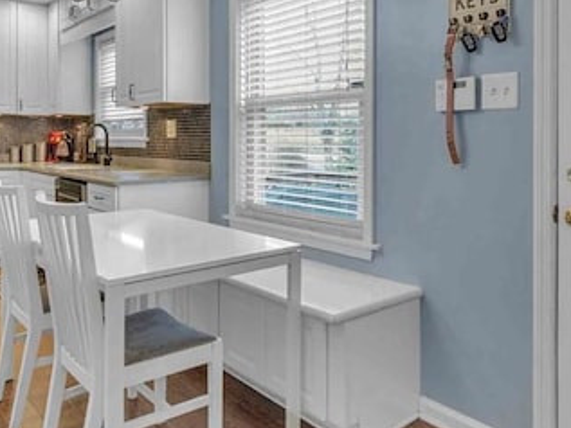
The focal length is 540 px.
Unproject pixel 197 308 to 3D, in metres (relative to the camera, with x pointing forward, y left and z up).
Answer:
(2.79, 0.45, -0.47)

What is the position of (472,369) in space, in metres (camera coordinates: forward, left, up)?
(2.18, -0.70, -0.58)

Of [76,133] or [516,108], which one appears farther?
[76,133]

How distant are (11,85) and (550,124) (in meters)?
4.64

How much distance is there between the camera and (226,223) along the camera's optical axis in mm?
3438

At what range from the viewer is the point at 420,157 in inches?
88.8

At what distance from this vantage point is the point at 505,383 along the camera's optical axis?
2087 mm

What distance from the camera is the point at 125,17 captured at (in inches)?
141

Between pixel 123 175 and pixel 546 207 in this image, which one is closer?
pixel 546 207

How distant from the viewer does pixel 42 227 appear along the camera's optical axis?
1719 mm

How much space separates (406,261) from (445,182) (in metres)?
0.40

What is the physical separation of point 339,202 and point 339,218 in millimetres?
80

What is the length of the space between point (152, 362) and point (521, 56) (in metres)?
1.61

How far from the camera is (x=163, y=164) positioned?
401 cm

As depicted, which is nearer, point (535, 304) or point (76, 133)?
point (535, 304)

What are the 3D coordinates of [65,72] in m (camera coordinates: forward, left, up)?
(5.02, 2.15, 1.38)

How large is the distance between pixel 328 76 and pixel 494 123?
922mm

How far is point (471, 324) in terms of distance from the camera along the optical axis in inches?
85.2

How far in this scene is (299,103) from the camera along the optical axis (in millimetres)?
2814

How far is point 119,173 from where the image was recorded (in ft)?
12.1

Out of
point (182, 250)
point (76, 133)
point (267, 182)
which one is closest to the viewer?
point (182, 250)

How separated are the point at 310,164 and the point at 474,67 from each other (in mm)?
1034

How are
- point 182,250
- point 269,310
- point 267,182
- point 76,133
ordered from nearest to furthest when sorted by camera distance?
point 182,250
point 269,310
point 267,182
point 76,133
